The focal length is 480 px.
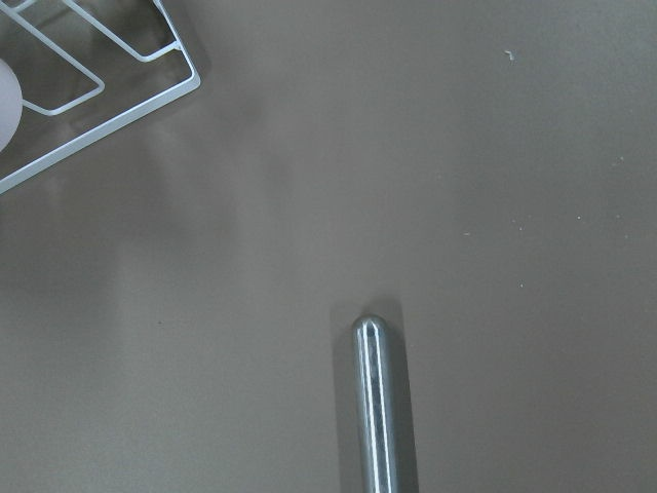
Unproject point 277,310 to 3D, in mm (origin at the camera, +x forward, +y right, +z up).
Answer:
(318, -34, -41)

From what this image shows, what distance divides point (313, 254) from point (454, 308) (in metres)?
0.100

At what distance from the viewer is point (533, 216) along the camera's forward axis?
316 mm

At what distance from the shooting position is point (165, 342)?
0.319 meters

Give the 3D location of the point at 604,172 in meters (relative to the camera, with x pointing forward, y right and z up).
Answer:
(0.316, 0.182, 0.051)

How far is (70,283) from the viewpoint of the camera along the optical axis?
1.058ft

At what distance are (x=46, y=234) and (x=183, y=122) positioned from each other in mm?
120

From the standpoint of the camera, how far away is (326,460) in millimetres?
313

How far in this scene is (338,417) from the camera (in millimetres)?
314

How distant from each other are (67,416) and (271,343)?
14.5cm

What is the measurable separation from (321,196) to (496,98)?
134mm

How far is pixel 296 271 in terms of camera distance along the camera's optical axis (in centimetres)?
31.9

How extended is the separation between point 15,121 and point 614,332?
1.231ft

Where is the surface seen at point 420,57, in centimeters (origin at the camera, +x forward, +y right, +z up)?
(32.2, 6.2, 13.0)

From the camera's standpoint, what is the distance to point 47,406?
31.9 cm

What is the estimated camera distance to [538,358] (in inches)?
12.28

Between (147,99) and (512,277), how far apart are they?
273 millimetres

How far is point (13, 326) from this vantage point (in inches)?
12.68
